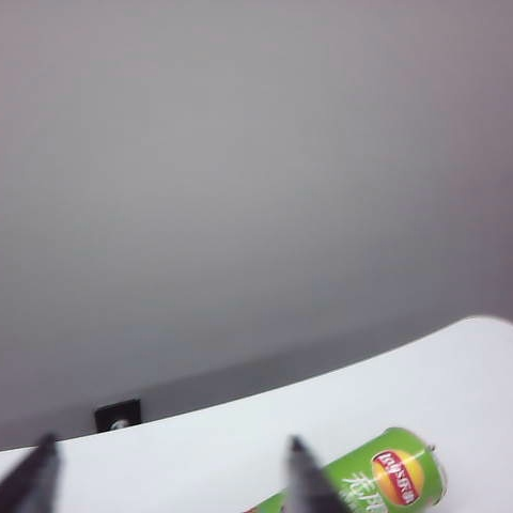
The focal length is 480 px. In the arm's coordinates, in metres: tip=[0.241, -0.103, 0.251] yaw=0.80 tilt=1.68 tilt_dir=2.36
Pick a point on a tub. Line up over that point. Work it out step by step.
Tub: pixel (391, 482)
Where the gripper would land: below the image
Offset right in the image ~ 0.125 m
Offset up in the image ~ 0.208 m
Image right, in the arm's axes = (cos(yaw), sin(yaw)) = (cos(0.80), sin(0.80)) = (0.697, 0.717)
Image up, in the arm's axes = (-sin(yaw), cos(yaw)) = (-0.717, 0.697)
Move = offset right * image right + offset up * image up = 0.125 * (0.697, 0.717) + 0.208 * (-0.717, 0.697) = (-0.062, 0.235) m
Target = tip + move = (0.241, -0.103) + (-0.062, 0.235) = (0.179, 0.132) m
Distance to move = sqrt((-0.062)**2 + 0.235**2) = 0.243 m
Lined up already (within 0.02 m)? 0.243 >= 0.02, so no
